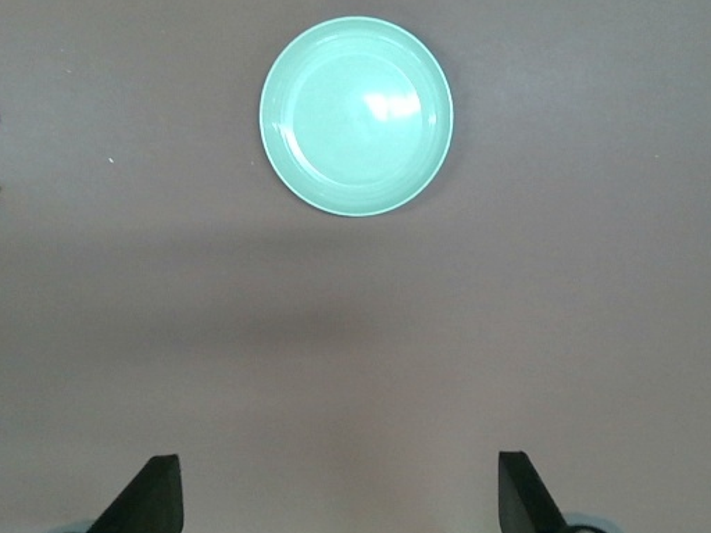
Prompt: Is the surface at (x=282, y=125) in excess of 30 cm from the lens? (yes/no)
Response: yes

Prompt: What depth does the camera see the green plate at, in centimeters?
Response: Depth: 57.0 cm.

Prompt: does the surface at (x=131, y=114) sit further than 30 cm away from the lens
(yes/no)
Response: yes

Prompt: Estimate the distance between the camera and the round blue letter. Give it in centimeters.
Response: I don't see the round blue letter anywhere in the frame.

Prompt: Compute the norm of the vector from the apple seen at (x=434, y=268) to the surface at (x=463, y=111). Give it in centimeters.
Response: No apple in view, so I can't say.

